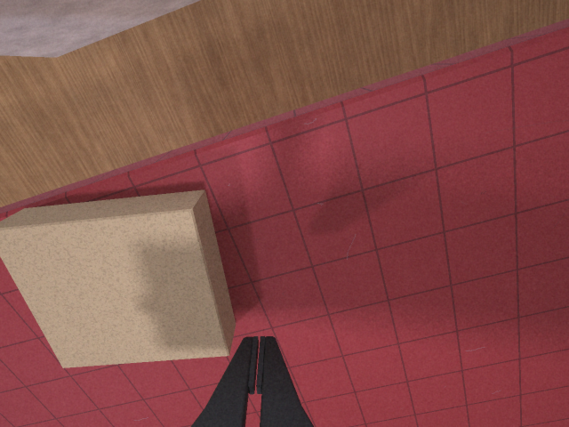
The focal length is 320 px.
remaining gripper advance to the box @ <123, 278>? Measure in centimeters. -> 1.8 centimeters more.
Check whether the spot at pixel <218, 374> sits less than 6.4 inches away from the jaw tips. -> yes
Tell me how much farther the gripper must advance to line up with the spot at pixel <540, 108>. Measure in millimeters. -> About 44 millimeters.
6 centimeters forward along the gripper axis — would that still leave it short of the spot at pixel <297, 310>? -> no
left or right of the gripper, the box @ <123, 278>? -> The answer is left.
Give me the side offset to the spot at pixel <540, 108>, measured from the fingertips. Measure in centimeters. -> Close to 12.5 centimeters to the right.
